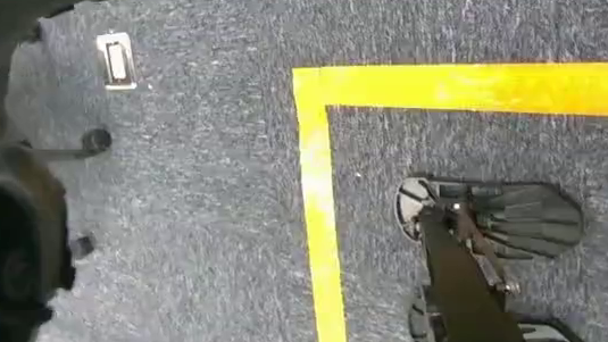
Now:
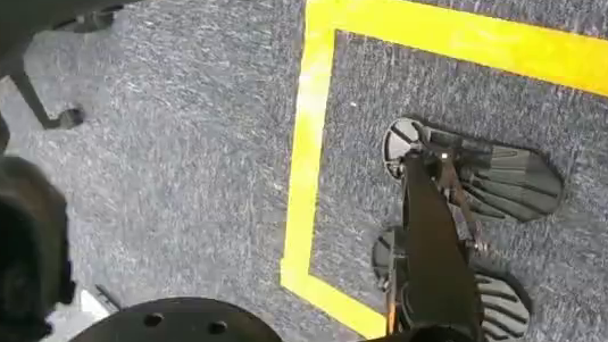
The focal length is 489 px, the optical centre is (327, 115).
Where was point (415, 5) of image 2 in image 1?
[396, 67]
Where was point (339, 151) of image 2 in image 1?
[353, 225]
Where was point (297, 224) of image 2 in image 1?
[326, 311]
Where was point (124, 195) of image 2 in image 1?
[144, 317]
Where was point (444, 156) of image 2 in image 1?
[457, 206]
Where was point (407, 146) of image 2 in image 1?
[418, 204]
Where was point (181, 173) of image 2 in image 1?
[199, 281]
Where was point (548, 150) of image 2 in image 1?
[556, 180]
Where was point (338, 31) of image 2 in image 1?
[328, 106]
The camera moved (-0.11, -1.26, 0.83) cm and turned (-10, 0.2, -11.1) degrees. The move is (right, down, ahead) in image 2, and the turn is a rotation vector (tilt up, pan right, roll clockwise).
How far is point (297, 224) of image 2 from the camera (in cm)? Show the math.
Same point in image 1: (326, 311)
Lens distortion: small
Corrected for the turn = (326, 311) rotated by (10, -0.2, 11.1) degrees = (297, 214)
Shift in y = 214 - 224 = -10 px
Pixels from centre = 214 - 115 = 99 px
Depth = (focal length * move down - pixels from centre * move ahead) / shift = (489 * (-1.26) - 99 * 0.83) / (-10) = (-616.14 - 82.17) / (-10) = -698.31 / (-10) = 69.8 cm
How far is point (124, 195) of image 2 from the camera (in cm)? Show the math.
Same point in image 1: (144, 317)
Lens distortion: small
Corrected for the turn = (144, 317) rotated by (10, -0.2, 11.1) degrees = (125, 187)
Shift in y = 187 - 195 = -8 px, too small to triangulate
Depth by eye ≈ 92.5 cm
